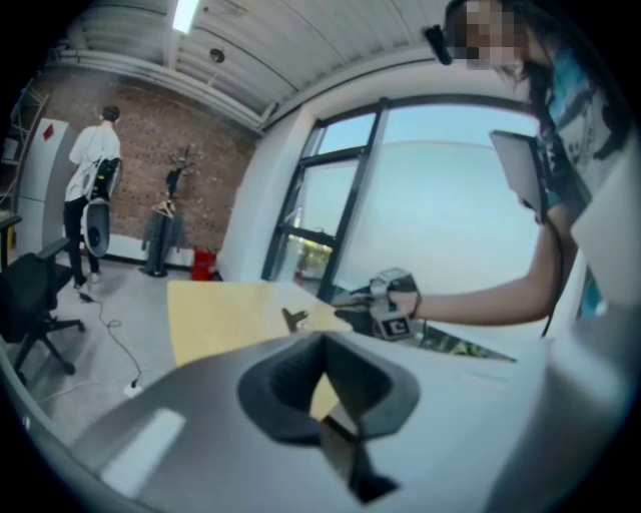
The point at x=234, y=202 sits 238.3 cm from the camera.
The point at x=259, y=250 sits 174.9 cm from the camera.
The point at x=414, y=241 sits 93.3 cm from the camera.
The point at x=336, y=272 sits 120.3 cm from the camera.
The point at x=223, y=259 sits 223.8 cm from the camera.
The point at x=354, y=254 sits 120.9 cm from the camera.
